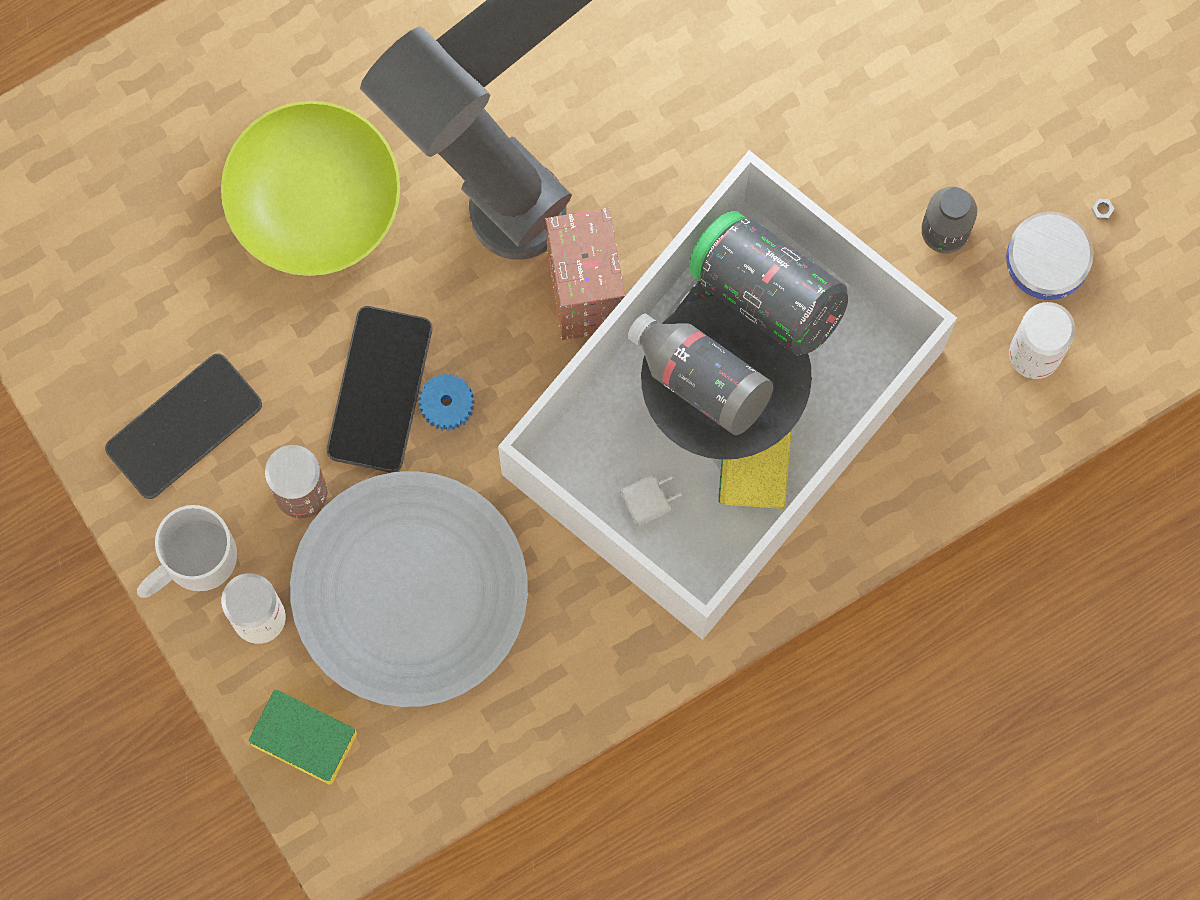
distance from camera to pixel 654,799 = 5.11 meters
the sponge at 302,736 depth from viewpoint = 4.31 meters
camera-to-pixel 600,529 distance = 4.21 meters
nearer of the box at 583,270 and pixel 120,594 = the box at 583,270
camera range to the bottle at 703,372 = 4.25 meters
